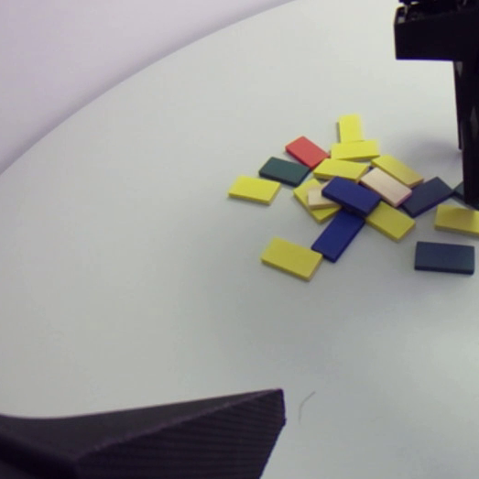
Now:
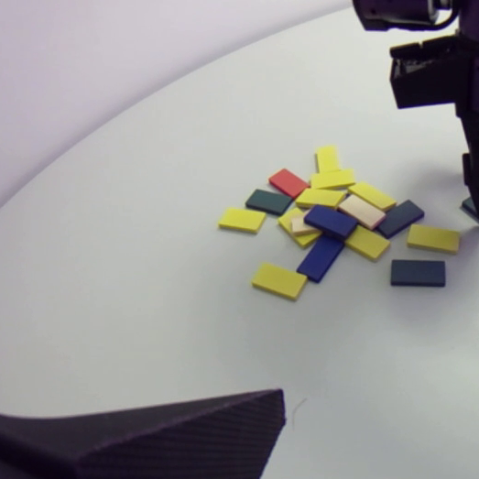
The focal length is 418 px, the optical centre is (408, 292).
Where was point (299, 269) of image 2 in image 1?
[313, 246]
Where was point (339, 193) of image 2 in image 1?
[361, 166]
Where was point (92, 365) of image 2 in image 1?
[85, 342]
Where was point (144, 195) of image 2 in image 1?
[150, 160]
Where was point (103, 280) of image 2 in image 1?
[101, 250]
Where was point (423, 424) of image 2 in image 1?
[443, 426]
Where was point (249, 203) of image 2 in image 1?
[263, 172]
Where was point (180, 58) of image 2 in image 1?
[198, 20]
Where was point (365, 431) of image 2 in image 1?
[379, 432]
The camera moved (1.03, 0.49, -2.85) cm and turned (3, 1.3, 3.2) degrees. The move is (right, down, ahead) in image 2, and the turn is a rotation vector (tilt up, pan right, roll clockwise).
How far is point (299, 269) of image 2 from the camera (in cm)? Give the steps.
Same point in image 1: (313, 246)
Lens distortion: small
Corrected for the turn = (313, 246) rotated by (-3, -1.3, -3.2) degrees = (302, 273)
Parallax in y = 273 - 269 = 4 px, too small to triangulate
Depth by eye ≈ 32.2 cm
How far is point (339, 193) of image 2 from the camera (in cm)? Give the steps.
Same point in image 1: (361, 166)
Lens distortion: small
Corrected for the turn = (361, 166) rotated by (-3, -1.3, -3.2) degrees = (346, 192)
Parallax in x = 346 - 339 = 7 px, too small to triangulate
Depth by eye ≈ 36.1 cm
